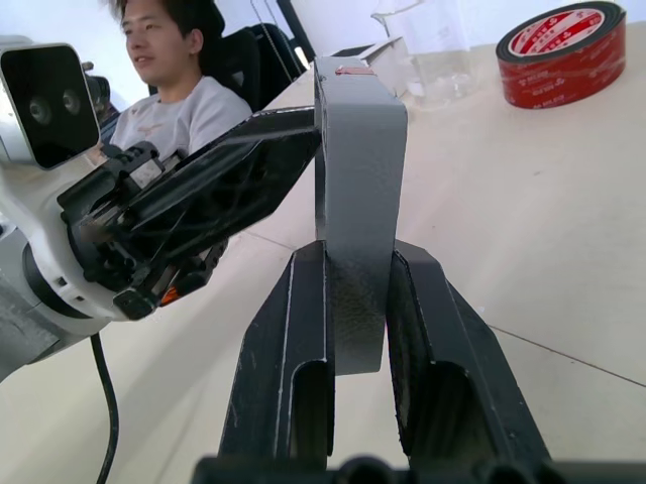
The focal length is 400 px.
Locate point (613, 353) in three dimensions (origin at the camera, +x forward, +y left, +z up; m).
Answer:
(0.211, -0.155, -0.062)

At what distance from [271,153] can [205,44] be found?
1058 mm

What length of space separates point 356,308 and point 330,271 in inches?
0.48

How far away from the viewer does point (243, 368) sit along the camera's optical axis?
0.206 ft

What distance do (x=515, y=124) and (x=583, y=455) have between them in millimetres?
296

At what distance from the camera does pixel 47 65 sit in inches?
5.48

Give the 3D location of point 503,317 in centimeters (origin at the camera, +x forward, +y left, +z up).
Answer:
(25.3, -11.5, -5.0)

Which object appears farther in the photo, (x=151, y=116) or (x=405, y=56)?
(x=151, y=116)

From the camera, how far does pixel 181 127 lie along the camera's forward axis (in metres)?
0.923

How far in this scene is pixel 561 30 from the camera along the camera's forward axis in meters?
0.383

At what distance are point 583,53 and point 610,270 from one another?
0.209 metres

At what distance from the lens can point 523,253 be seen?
0.911 ft

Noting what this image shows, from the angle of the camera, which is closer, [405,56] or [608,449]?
[608,449]

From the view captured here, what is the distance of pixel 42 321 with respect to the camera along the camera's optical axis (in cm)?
16.2

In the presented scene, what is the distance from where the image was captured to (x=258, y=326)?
0.069 meters

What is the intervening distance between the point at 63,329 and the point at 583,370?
0.256 metres

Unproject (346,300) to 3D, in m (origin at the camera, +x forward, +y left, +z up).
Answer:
(0.090, -0.005, -0.014)

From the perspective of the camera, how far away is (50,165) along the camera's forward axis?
5.60 inches

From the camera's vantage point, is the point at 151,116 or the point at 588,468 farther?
the point at 151,116

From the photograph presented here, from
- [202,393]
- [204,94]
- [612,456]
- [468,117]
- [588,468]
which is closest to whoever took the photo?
[588,468]

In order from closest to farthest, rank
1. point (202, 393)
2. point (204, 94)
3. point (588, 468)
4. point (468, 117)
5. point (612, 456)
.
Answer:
point (588, 468)
point (612, 456)
point (202, 393)
point (468, 117)
point (204, 94)

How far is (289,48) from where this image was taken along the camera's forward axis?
1041mm

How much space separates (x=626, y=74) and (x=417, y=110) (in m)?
0.207
